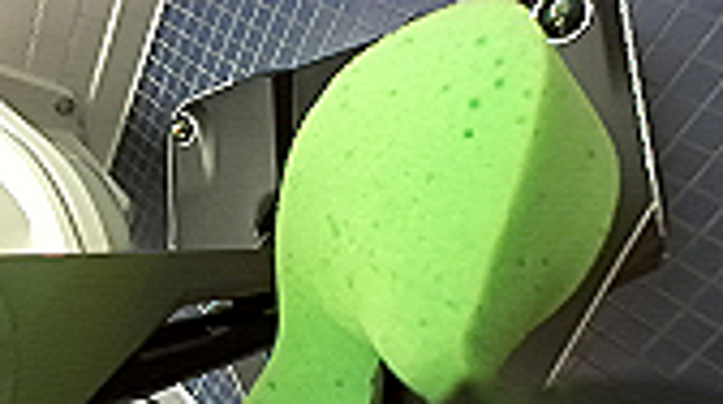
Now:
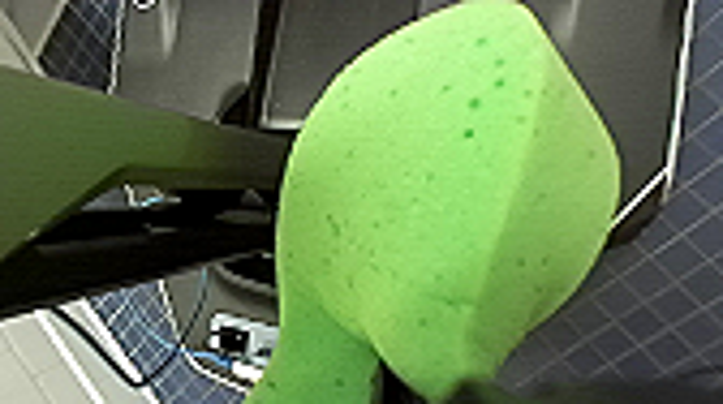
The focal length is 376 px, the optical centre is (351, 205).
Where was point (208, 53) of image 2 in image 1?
[241, 172]
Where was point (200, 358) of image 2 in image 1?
out of view
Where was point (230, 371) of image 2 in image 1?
out of view
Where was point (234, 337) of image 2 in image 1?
out of view
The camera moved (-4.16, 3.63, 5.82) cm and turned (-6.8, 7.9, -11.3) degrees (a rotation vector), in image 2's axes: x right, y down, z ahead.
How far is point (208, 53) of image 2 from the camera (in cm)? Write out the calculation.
Same point in image 1: (241, 172)
Lens distortion: small
Without the rotation = (241, 172) rotated by (6.8, -7.9, 11.3) degrees = (193, 96)
Shift in y = 96 - 53 = 43 px
Pixels from centre = 96 - 205 = -109 px
Depth = (focal length × move down - pixels from centre × move ahead) / shift = (376 × 3.63 - (-109) × 5.82) / 43 = (1364.88 - (-634.38)) / 43 = 1999.26 / 43 = 46.5 cm
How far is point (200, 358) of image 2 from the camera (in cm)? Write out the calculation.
Same point in image 1: out of view, so can't triangulate
Estimated depth ≈ 46.4 cm
